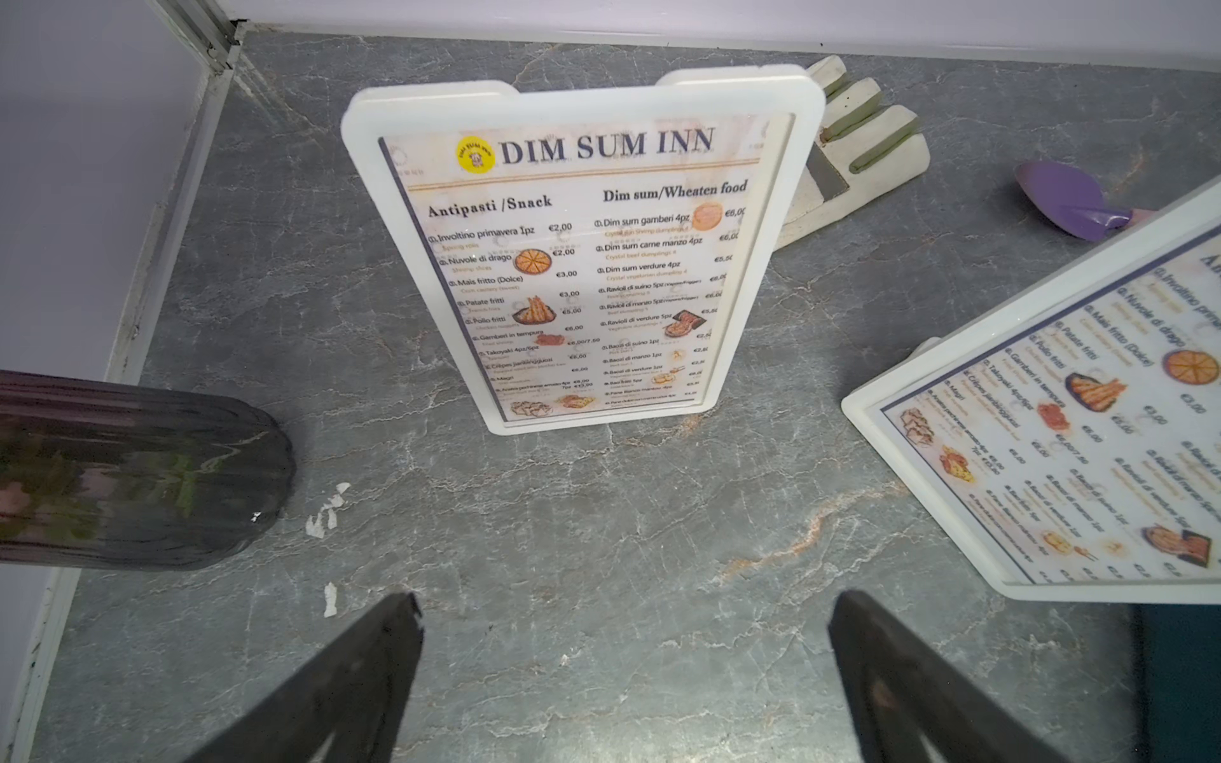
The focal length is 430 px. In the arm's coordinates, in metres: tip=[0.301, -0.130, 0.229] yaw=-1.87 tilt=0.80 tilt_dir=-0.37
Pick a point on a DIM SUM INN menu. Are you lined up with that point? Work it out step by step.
DIM SUM INN menu: at (594, 276)
Spot straight below the gripper: (593, 559)
Error right in the image ≈ -0.004 m
Error up in the image ≈ 0.125 m
Image right, in the arm's axes = (cos(yaw), sin(yaw)) = (cos(-1.87), sin(-1.87)) = (-0.295, -0.956)
Image up, in the arm's axes = (-sin(yaw), cos(yaw)) = (0.956, -0.295)
Move = error right × image right + error up × image up = -0.004 × (-0.295, -0.956) + 0.125 × (0.956, -0.295) = (0.121, -0.033) m
Goal = tip + move = (0.301, -0.130) + (0.121, -0.033) = (0.422, -0.163) m
Length of the move = √(0.121² + (-0.033)²) = 0.125 m
Lined up (within 0.02 m)? 0.125 ≥ 0.02, so no
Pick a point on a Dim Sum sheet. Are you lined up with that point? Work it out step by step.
Dim Sum sheet: at (1083, 449)
Spot straight below the gripper: (593, 559)
Error right in the image ≈ 0.265 m
Error up in the image ≈ 0.054 m
Image right, in the arm's axes = (cos(yaw), sin(yaw)) = (cos(-1.87), sin(-1.87)) = (-0.295, -0.956)
Image up, in the arm's axes = (-sin(yaw), cos(yaw)) = (0.956, -0.295)
Move = error right × image right + error up × image up = 0.265 × (-0.295, -0.956) + 0.054 × (0.956, -0.295) = (-0.027, -0.269) m
Goal = tip + move = (0.301, -0.130) + (-0.027, -0.269) = (0.274, -0.399) m
Length of the move = √((-0.027)² + (-0.269)²) = 0.270 m
Lined up (within 0.02 m)? 0.270 ≥ 0.02, so no
